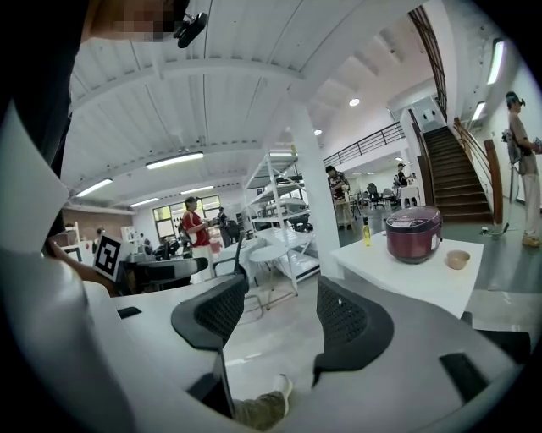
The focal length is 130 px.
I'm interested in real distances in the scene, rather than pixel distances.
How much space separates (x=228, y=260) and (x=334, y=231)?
59.31 inches

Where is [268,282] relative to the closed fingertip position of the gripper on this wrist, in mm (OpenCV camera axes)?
(-146, 1072, 1864)

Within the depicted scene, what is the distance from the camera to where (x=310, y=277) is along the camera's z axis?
6.077 feet

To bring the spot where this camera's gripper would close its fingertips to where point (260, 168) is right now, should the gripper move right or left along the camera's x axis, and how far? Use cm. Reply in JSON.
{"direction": "left", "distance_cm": 27.1}

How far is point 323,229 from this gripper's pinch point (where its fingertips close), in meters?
1.611

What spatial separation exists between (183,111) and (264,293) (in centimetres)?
298.9

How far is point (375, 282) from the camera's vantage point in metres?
0.445

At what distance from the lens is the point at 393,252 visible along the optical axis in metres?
0.469

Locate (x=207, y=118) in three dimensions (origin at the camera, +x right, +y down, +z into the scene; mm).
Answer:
(-1168, -1614, 1659)

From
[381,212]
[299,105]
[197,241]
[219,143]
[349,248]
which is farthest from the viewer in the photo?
[381,212]

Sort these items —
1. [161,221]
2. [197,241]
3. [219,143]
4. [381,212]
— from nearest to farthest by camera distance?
[197,241] < [219,143] < [381,212] < [161,221]

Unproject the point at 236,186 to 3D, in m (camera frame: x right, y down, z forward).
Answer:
(-1.859, -1.309, 5.495)

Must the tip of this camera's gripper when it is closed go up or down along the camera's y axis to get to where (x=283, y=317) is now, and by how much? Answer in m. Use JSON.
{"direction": "down", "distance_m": 1.078}

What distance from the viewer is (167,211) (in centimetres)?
457.4

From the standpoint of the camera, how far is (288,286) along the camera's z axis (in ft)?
5.841

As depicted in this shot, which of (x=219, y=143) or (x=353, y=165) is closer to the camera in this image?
(x=219, y=143)

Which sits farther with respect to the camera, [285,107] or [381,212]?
[381,212]

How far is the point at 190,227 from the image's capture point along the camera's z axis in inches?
76.59

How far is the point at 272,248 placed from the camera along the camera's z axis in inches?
65.09

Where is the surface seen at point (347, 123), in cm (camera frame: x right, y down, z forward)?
(391.1, -521.7, 570.4)

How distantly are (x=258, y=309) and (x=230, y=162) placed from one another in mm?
3853

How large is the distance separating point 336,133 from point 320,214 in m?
7.678

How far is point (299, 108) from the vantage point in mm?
1513

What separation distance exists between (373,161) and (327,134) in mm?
3571

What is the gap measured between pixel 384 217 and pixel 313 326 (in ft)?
11.356

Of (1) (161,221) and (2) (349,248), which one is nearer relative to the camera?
(2) (349,248)

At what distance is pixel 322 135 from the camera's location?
24.351 ft
